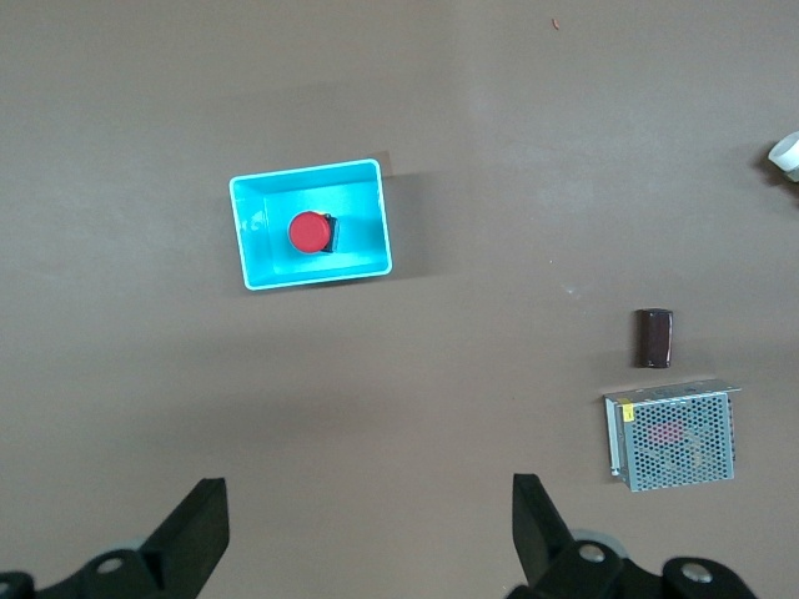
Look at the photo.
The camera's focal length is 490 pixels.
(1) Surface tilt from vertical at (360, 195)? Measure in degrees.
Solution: 86°
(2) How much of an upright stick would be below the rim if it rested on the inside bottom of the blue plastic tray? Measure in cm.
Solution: 7.1 cm
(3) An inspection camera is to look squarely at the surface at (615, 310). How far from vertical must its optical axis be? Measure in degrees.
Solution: 0°
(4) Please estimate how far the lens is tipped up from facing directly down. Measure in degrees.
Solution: 7°
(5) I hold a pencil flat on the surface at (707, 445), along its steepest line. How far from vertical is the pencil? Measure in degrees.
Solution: 89°
